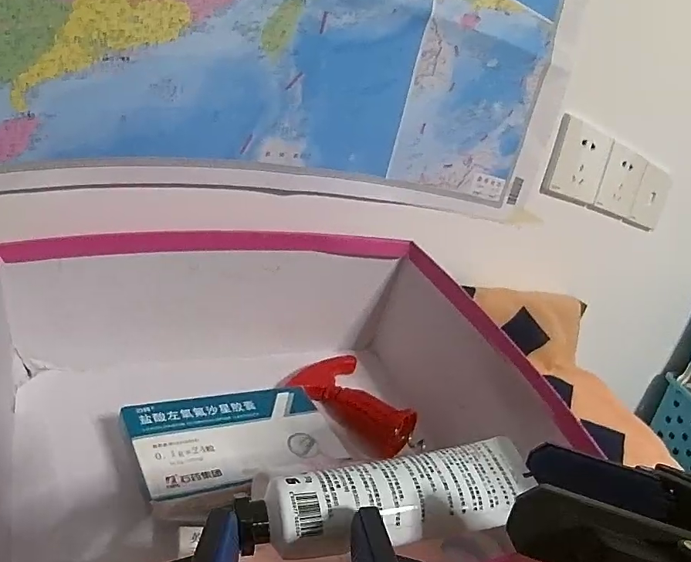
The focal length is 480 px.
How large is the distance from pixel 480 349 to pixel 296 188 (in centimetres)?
17.4

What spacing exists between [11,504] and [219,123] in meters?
0.27

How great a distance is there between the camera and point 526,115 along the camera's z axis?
39.9 cm

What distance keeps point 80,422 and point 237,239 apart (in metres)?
0.15

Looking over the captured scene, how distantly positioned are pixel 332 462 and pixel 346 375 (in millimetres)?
122

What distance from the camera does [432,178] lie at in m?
0.39

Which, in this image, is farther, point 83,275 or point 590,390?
point 590,390

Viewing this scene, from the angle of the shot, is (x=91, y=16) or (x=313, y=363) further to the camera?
(x=313, y=363)

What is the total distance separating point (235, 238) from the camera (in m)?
0.30

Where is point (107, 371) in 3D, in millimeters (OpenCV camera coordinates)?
(-166, 58, 300)

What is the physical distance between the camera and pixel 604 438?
0.41m

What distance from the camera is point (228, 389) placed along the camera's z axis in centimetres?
31.9

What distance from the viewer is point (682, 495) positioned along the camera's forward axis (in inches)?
5.06

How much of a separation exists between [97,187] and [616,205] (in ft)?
1.73

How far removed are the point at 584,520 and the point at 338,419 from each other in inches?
9.41

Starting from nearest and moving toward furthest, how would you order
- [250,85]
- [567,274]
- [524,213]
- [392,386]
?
[250,85] < [392,386] < [524,213] < [567,274]

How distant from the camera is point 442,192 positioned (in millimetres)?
405

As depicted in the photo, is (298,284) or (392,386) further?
(392,386)

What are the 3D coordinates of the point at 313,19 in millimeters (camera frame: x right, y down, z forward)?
(-17, -182, 293)

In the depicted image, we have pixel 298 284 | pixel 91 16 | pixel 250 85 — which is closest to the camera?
pixel 91 16

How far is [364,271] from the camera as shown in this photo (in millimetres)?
359

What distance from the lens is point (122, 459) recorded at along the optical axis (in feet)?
0.80

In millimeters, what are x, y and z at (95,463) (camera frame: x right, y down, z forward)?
(-147, 101, 235)
